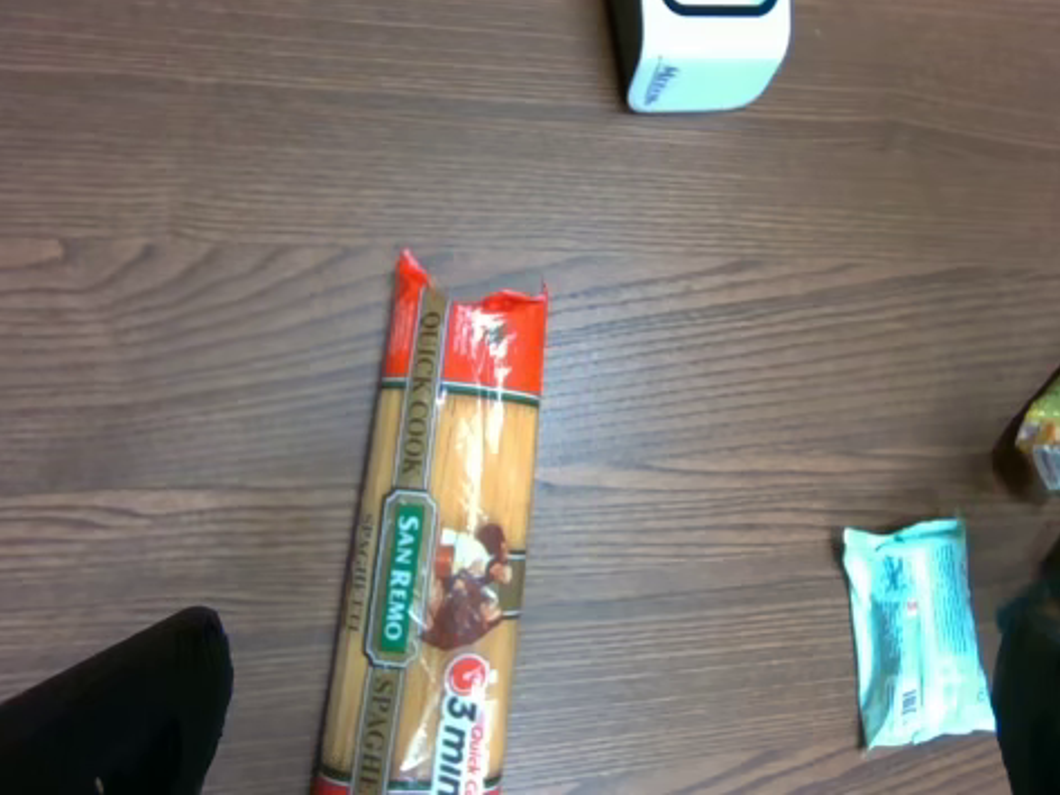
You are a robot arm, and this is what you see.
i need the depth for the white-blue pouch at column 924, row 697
around 42.3 centimeters
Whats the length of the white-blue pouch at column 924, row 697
around 12.2 centimeters
